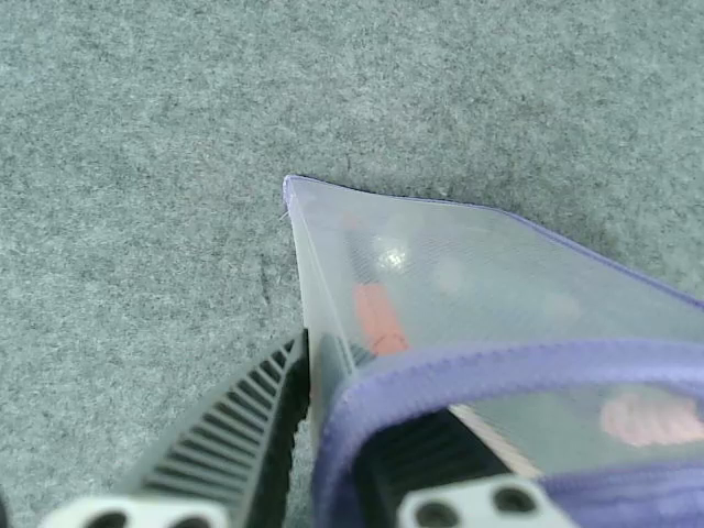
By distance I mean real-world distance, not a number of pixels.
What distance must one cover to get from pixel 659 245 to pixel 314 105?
22.6cm

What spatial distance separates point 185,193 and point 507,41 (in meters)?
0.218

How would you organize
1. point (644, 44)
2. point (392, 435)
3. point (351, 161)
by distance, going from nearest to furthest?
point (392, 435) < point (351, 161) < point (644, 44)

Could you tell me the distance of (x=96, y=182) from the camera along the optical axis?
277 mm

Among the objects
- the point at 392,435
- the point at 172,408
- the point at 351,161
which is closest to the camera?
the point at 392,435

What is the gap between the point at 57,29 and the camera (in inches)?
11.22

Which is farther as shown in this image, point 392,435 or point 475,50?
point 475,50

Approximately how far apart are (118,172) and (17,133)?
0.059 meters

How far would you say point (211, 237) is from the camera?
0.279 meters

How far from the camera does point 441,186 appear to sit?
0.295 metres

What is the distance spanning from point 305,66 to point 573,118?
6.61 inches

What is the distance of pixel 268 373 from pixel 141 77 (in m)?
0.234

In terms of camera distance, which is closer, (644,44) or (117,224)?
(117,224)

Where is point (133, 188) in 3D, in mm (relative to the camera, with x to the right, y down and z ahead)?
(-121, -42, 278)

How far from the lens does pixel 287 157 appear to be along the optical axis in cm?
28.8

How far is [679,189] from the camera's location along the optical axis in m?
0.310

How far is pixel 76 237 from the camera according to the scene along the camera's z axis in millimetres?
273

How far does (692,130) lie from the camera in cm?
31.7

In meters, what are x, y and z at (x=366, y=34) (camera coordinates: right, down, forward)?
(0.010, -0.139, 0.303)

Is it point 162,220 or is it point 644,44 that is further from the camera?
point 644,44

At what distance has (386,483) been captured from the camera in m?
0.083

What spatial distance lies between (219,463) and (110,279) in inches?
8.49

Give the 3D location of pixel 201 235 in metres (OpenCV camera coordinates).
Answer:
(-0.083, -0.016, 0.278)
